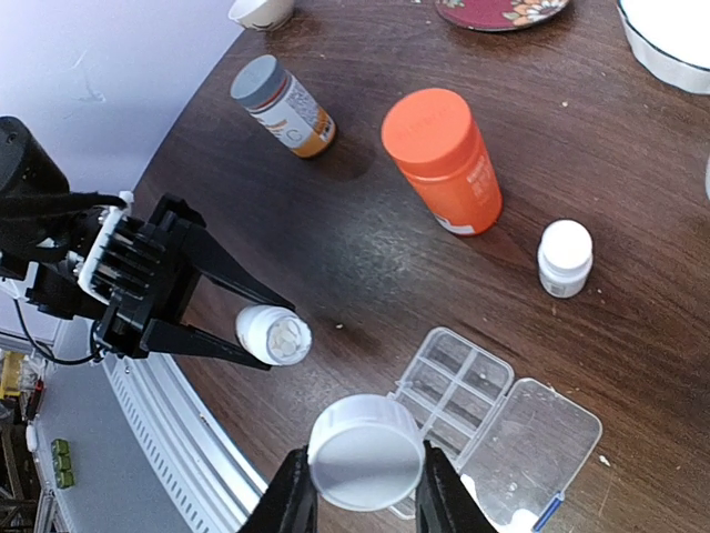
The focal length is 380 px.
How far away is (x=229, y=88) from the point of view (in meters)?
0.526

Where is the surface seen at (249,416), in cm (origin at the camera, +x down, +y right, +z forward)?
(14.1, -10.3, 31.8)

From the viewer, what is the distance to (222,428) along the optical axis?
0.330 meters

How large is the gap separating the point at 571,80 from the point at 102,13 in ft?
2.285

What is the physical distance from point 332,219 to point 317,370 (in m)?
0.135

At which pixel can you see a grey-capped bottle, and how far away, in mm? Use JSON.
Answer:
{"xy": [282, 106], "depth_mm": 307}

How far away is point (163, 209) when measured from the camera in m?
0.202

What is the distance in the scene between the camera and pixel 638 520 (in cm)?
15.6

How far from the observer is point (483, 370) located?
23.6cm

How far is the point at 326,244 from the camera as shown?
33.6 cm

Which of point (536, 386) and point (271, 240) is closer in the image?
point (536, 386)

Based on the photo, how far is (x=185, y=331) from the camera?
7.67 inches

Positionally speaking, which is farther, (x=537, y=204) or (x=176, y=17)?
(x=176, y=17)

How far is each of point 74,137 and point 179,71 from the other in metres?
0.227

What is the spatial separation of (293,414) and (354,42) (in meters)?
0.423

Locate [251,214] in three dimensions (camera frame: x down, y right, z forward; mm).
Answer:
(-53, -119, 397)

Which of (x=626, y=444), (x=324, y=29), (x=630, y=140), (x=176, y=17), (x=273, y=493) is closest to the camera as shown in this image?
(x=273, y=493)

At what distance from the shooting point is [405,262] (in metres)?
0.294
